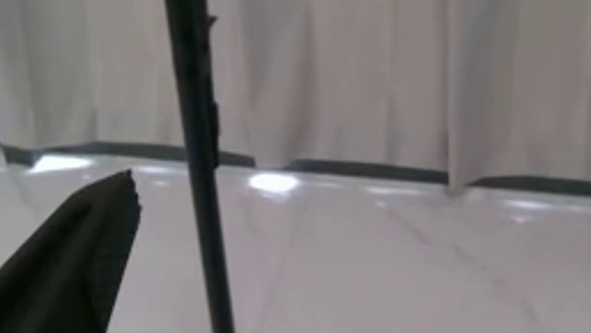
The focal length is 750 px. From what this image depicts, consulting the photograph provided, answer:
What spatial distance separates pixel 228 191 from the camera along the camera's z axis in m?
1.539

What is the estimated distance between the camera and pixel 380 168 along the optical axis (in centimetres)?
157.4

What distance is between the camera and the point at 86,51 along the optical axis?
1.614 meters

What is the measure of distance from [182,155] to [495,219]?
26.49 inches

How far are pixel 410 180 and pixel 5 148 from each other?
33.97 inches

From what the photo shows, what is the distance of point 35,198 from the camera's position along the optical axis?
154.0 centimetres

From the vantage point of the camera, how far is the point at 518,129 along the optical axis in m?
1.494

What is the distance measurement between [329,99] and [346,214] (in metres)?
0.250

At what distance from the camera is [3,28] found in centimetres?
154.8

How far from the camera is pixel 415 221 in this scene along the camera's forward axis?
4.721 feet

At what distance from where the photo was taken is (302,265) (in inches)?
52.57

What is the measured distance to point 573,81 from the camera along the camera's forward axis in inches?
56.62

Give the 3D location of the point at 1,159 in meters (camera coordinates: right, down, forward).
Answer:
(-0.630, -0.011, 1.682)

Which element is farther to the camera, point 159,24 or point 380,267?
point 159,24

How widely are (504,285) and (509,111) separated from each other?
395 millimetres

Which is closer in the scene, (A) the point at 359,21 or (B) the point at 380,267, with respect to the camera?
(B) the point at 380,267

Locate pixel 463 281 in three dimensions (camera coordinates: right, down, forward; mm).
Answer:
(298, 202, 1276)

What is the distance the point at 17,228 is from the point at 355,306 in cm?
66.4

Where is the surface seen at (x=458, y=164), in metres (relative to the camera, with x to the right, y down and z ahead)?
(0.334, -0.003, 1.484)

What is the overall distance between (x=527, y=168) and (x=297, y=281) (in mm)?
560
